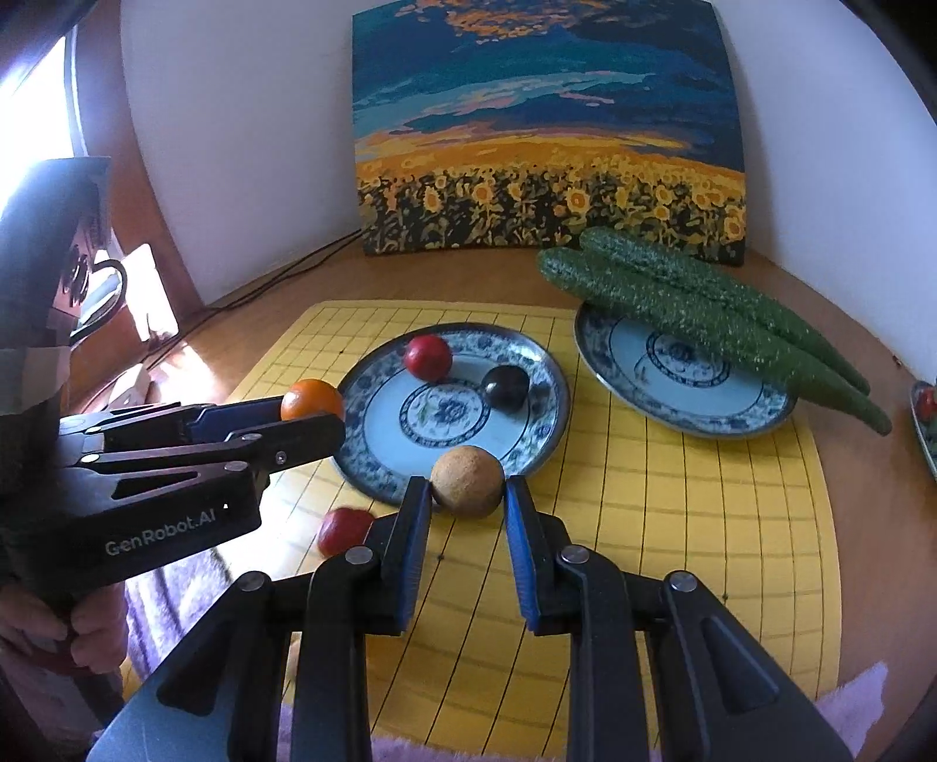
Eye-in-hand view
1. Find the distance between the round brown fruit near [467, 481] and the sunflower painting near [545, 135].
0.393 m
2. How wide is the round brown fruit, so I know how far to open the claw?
0.024 m
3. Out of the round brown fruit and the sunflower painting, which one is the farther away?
the sunflower painting
